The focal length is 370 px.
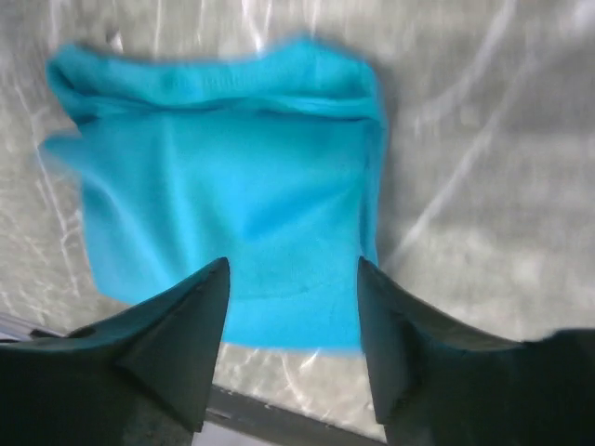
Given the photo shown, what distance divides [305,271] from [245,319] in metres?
0.058

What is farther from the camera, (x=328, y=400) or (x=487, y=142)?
(x=328, y=400)

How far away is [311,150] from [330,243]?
0.173ft

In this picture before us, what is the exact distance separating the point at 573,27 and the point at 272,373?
388 mm

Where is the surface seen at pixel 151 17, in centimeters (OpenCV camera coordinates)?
(-8.4, -11.1, 19.7)

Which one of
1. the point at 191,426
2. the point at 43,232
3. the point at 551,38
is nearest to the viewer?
the point at 191,426

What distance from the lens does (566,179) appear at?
17.8 cm

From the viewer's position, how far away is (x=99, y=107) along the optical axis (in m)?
0.228

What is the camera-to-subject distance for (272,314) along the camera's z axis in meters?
0.236

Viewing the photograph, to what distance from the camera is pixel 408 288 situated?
0.845ft

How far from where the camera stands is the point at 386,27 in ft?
0.536

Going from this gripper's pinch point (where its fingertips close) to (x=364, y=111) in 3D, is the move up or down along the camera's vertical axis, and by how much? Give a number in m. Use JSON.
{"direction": "up", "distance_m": 0.073}

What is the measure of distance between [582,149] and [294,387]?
357 millimetres

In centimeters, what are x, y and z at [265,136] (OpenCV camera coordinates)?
(-2.2, -4.6, 19.9)

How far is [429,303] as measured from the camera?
25.9cm

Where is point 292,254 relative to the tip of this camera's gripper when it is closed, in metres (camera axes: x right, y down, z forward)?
(-0.002, 0.001, 0.069)

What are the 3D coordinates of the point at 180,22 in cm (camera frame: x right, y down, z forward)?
(-6.6, -10.6, 19.3)

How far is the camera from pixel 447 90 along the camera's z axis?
0.171 m

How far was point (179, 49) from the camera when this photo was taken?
203mm

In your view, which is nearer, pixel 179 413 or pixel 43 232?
pixel 179 413

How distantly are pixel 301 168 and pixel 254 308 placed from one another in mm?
99

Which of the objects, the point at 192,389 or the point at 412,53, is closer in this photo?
the point at 192,389

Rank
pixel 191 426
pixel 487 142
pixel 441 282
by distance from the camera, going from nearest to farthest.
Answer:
pixel 191 426
pixel 487 142
pixel 441 282

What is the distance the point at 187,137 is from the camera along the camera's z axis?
0.215 metres

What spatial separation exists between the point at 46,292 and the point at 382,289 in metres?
0.528

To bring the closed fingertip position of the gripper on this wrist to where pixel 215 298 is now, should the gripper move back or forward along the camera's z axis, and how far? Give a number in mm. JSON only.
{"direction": "back", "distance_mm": 25}

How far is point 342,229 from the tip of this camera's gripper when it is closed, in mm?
61
